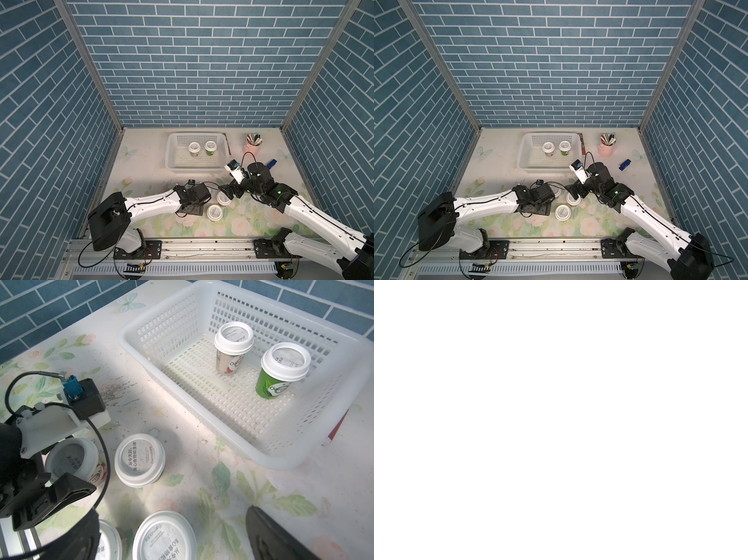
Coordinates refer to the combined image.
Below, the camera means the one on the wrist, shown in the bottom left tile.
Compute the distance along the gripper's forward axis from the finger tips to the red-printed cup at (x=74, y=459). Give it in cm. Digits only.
12.3
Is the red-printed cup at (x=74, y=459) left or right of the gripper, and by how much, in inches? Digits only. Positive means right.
-5.6
